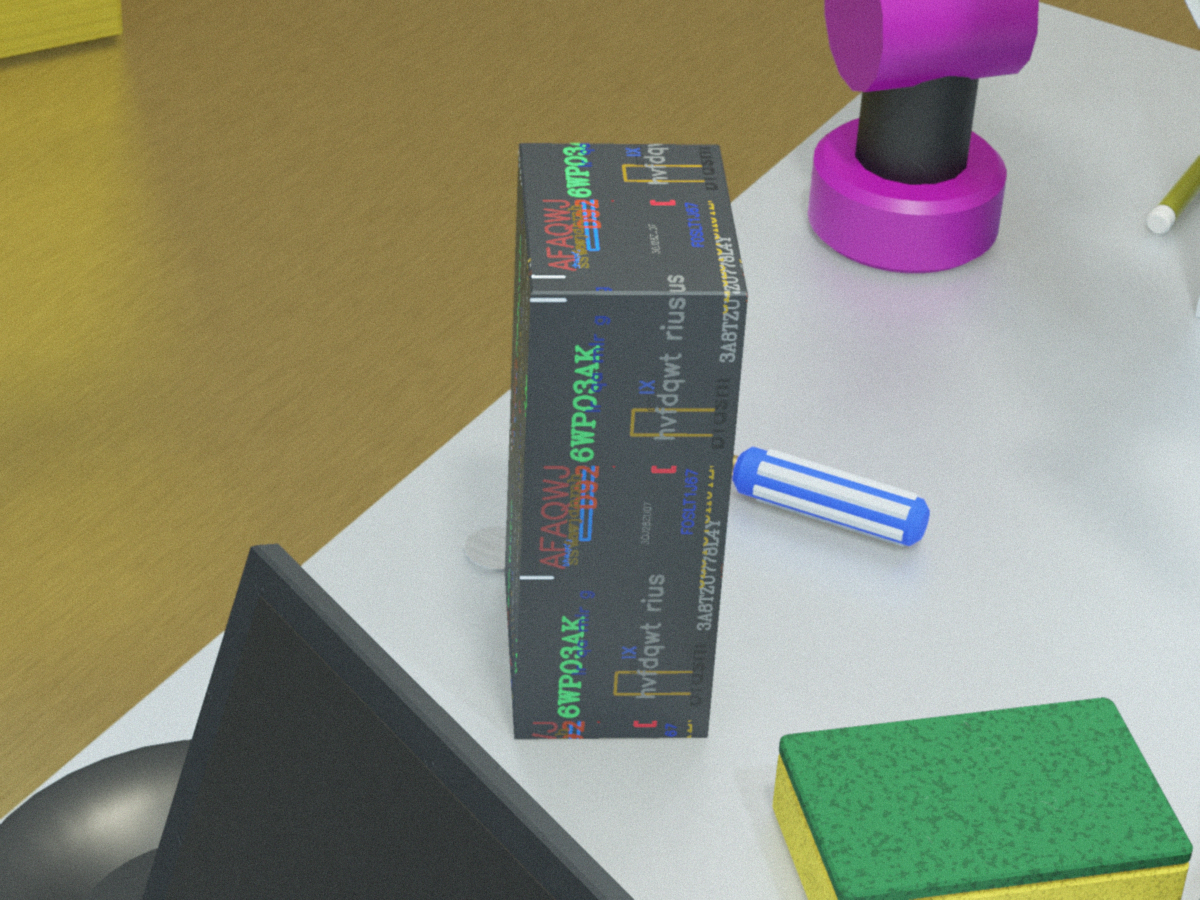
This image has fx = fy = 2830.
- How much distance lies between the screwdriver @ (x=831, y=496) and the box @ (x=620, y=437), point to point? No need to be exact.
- 7 in
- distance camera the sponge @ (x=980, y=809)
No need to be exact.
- 34 in
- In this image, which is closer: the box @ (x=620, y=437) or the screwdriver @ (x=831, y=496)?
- the box
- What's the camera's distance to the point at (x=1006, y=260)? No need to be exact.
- 47 in
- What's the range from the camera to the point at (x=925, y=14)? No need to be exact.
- 44 in
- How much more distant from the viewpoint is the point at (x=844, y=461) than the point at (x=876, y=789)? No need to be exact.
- 8 in
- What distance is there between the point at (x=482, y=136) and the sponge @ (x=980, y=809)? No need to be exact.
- 82 in
